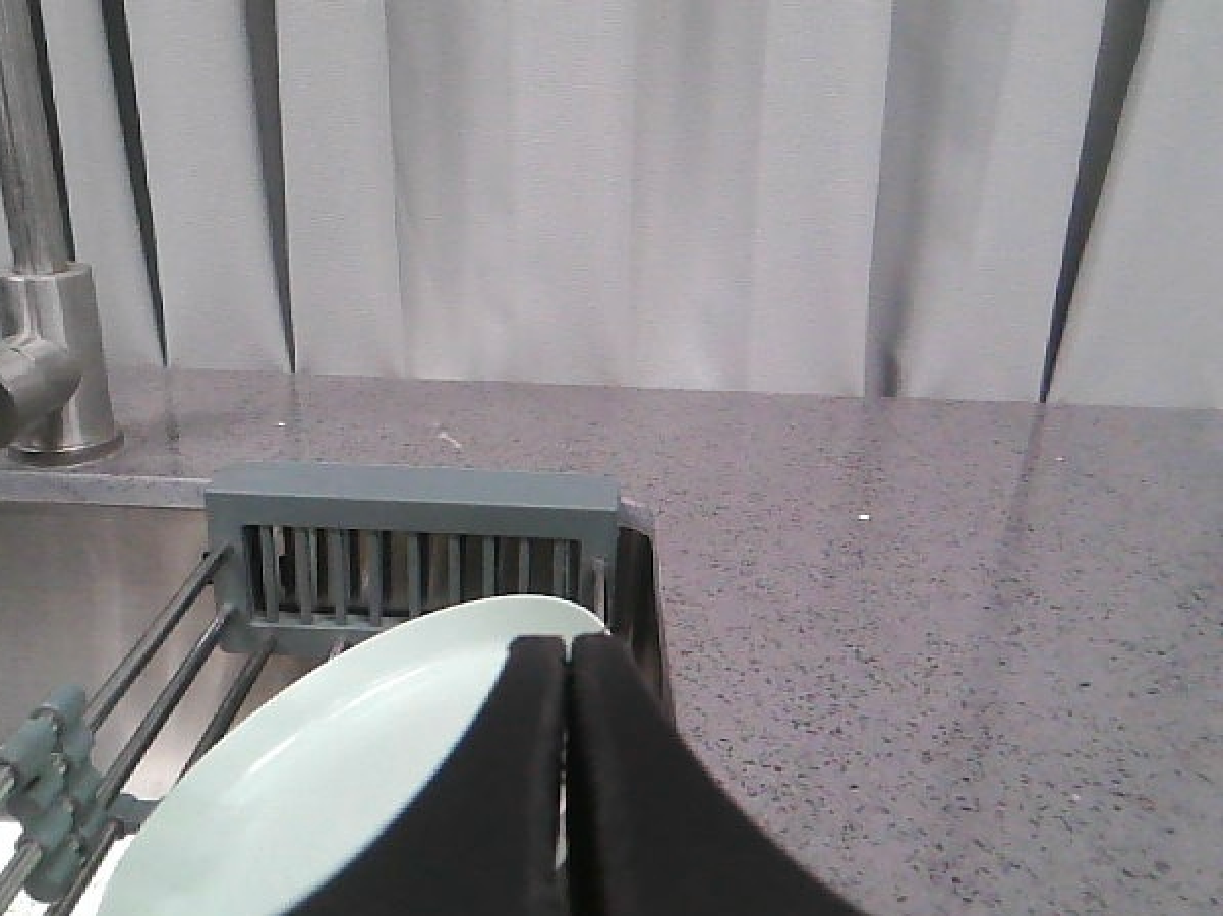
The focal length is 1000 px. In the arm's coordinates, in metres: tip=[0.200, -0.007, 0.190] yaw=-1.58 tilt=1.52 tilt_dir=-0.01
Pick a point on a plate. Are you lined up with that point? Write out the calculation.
Plate: pixel (320, 768)
Where the gripper would land, going straight down: below the image
Error right in the image ≈ -0.083 m
Error up in the image ≈ 0.190 m
Image right, in the arm's axes = (cos(yaw), sin(yaw)) = (cos(-1.58), sin(-1.58)) = (-0.009, -1.000)
Image up, in the arm's axes = (-sin(yaw), cos(yaw)) = (1.000, -0.009)
Move = error right · image right + error up · image up = -0.083 · (-0.009, -1.000) + 0.190 · (1.000, -0.009) = (0.191, 0.081) m
Target = tip + move = (0.200, -0.007) + (0.191, 0.081) = (0.391, 0.074) m
Length of the move = √(0.191² + 0.081²) = 0.207 m
Lined up (within 0.02 m)? 0.207 ≥ 0.02, so no
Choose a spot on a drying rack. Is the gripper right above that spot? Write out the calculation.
Drying rack: pixel (324, 554)
Where the gripper would land, going straight down: below the image
Error right in the image ≈ -0.099 m
Error up in the image ≈ 0.281 m
Image right, in the arm's axes = (cos(yaw), sin(yaw)) = (cos(-1.58), sin(-1.58)) = (-0.009, -1.000)
Image up, in the arm's axes = (-sin(yaw), cos(yaw)) = (1.000, -0.009)
Move = error right · image right + error up · image up = -0.099 · (-0.009, -1.000) + 0.281 · (1.000, -0.009) = (0.282, 0.096) m
Target = tip + move = (0.200, -0.007) + (0.282, 0.096) = (0.482, 0.089) m
Length of the move = √(0.282² + 0.096²) = 0.298 m
Lined up (within 0.02 m)? 0.298 ≥ 0.02, so no
